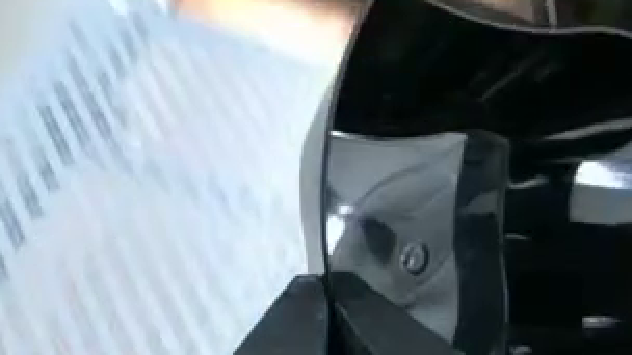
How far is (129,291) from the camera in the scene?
1.035ft

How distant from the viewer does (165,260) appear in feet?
1.085

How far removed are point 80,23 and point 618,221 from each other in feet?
0.967

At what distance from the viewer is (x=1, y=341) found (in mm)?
284

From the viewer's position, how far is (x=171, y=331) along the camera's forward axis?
309 millimetres

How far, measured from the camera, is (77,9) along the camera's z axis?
1.174 ft

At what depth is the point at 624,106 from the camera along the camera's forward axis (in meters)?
0.147

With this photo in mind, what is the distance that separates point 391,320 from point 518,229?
6.8 cm

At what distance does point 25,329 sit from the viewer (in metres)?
0.290

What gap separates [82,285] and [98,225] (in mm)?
35

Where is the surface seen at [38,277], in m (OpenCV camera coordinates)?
(-0.131, 0.047, 0.305)

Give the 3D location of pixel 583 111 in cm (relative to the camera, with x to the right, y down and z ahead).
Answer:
(5.6, -1.4, 14.8)

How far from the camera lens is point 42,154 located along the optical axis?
11.85 inches

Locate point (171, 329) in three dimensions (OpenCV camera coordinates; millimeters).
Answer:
(-68, 71, 310)

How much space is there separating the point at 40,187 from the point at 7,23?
1.429m

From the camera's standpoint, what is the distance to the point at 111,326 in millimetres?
302
